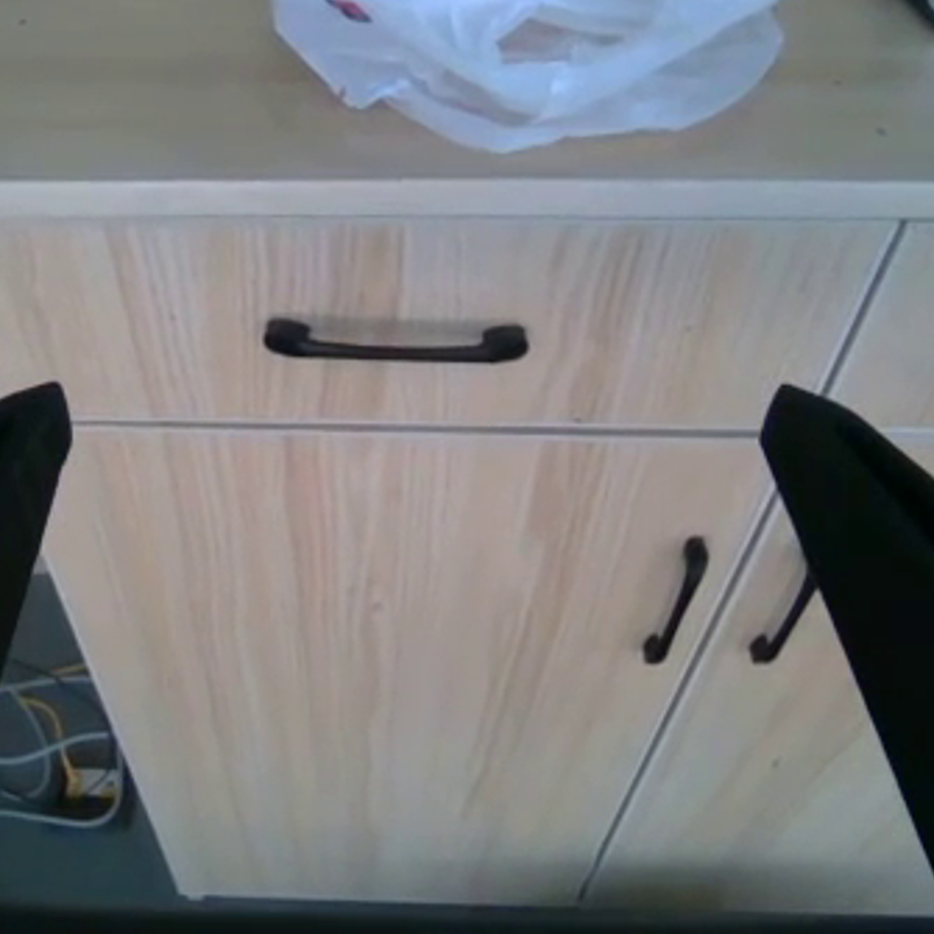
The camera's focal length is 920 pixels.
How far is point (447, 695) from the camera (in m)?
0.695
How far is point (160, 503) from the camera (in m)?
0.534
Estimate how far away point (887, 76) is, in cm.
46.3
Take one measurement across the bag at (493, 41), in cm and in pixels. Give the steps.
Physical size ≈ 21.9 cm
Edge pixels: (288, 41), (779, 41)
Size in the image = 779 − 288 = 491 px
